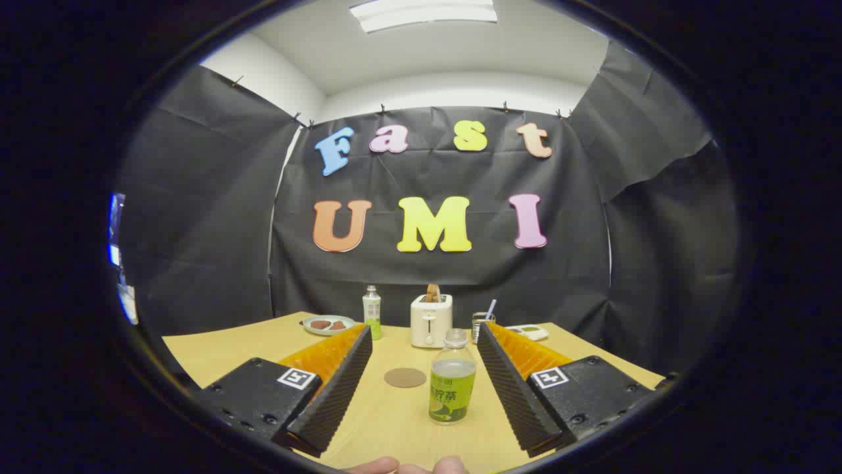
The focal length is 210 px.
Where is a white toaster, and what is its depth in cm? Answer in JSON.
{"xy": [431, 320], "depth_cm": 58.5}
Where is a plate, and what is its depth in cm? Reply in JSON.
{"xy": [327, 324], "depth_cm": 68.6}
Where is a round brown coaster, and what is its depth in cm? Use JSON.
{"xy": [406, 378], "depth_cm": 38.6}
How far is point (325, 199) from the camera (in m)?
1.029
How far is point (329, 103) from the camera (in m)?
1.491
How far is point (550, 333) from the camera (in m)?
0.562
